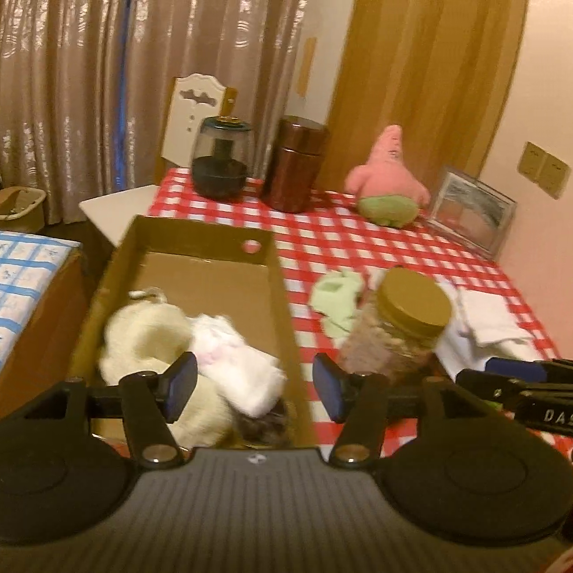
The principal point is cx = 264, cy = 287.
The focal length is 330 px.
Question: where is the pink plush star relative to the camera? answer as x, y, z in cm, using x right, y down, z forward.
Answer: (29.5, -22.4, 67.6)

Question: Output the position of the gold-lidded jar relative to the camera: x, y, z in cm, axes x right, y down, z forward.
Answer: (14.3, 4.2, 30.1)

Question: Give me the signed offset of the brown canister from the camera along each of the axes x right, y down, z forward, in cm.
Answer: (8.3, -24.0, 64.5)

